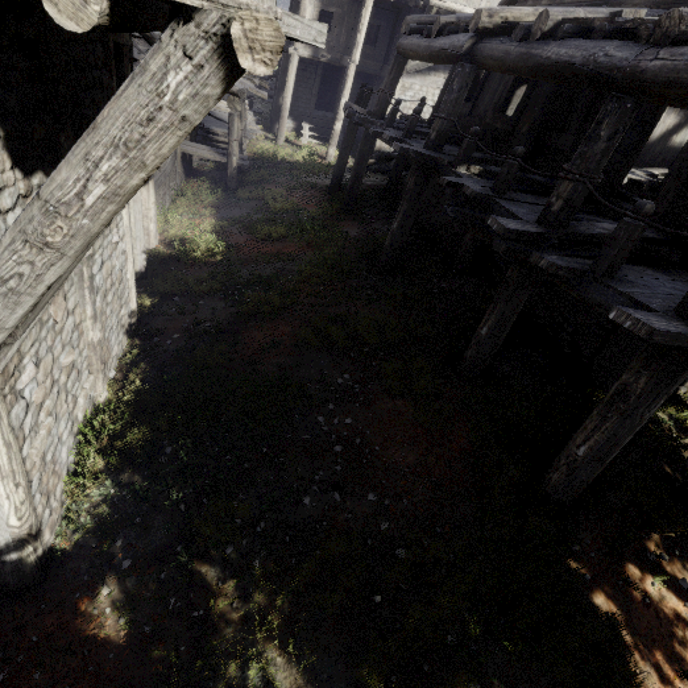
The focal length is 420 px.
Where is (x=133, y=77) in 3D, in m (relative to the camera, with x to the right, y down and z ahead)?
(-1.29, -1.63, 2.39)

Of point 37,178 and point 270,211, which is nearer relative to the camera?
point 37,178

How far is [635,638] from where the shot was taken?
498 cm

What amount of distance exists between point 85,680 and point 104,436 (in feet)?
9.28

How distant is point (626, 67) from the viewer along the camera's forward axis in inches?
205

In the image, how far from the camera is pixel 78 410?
19.3 feet

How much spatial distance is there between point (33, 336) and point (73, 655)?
337 centimetres

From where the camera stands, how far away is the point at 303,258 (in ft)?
35.0

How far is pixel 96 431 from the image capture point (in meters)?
6.20

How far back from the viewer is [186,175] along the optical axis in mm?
17348

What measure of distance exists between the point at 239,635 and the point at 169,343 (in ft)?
17.9

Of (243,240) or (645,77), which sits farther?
(243,240)

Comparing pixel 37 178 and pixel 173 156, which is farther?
pixel 173 156

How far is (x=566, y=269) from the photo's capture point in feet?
17.3

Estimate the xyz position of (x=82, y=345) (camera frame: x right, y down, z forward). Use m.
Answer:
(-3.77, 0.02, 5.82)

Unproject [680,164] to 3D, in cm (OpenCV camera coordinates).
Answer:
(515, -280, 671)

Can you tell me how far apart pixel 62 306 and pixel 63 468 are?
86.9 inches

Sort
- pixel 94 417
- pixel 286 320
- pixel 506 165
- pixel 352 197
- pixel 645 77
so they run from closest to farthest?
pixel 645 77 < pixel 94 417 < pixel 506 165 < pixel 286 320 < pixel 352 197

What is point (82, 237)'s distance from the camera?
2837mm

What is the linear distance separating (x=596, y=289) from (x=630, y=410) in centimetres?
142

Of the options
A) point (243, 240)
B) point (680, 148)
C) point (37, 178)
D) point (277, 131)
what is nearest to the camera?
point (37, 178)

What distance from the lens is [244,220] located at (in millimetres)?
14031

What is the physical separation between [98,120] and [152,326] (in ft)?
22.9
